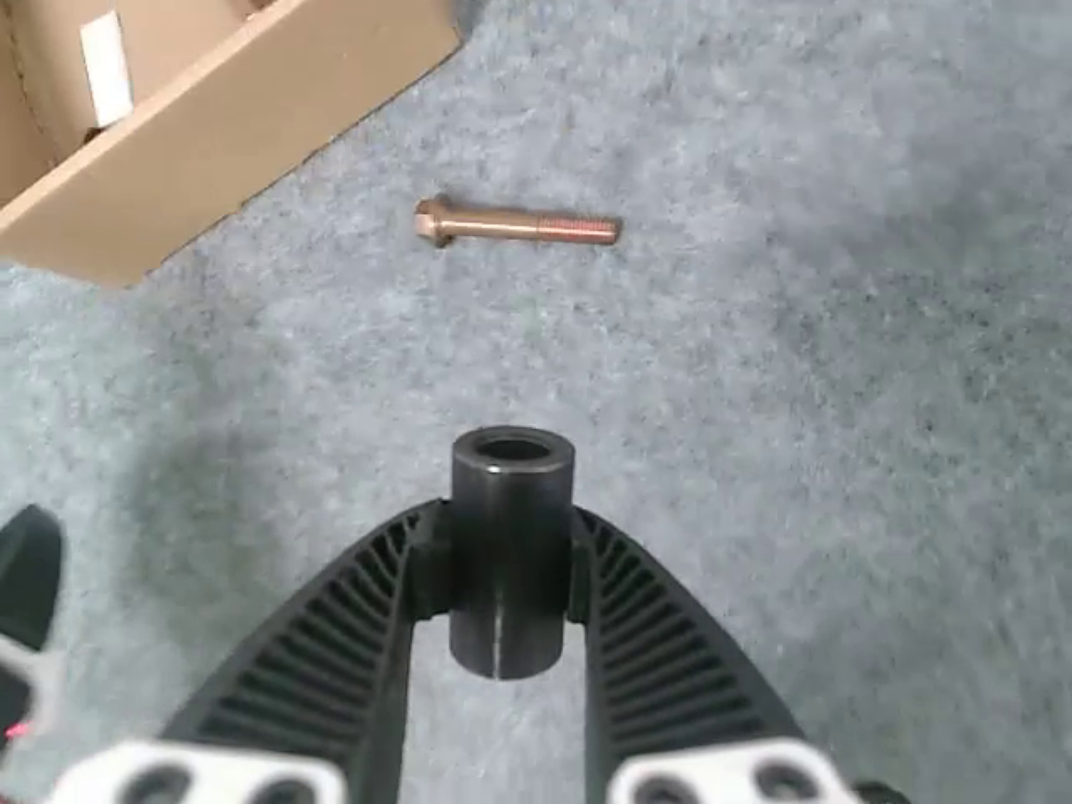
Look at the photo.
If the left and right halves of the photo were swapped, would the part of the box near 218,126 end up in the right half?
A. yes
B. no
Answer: A. yes
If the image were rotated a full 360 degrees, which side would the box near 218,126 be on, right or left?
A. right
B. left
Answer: B. left
